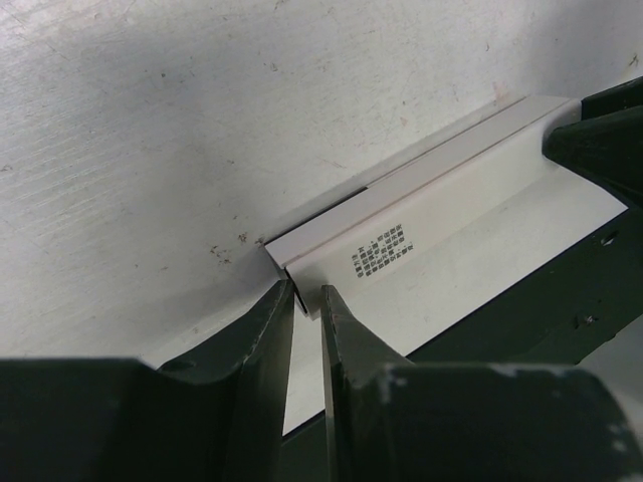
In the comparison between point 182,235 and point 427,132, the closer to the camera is point 182,235.
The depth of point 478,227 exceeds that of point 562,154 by five centimetres.
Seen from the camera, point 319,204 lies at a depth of seventeen centimetres.
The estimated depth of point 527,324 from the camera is twenty-eight centimetres.
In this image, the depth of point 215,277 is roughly sixteen centimetres.
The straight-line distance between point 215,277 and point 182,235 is two centimetres.
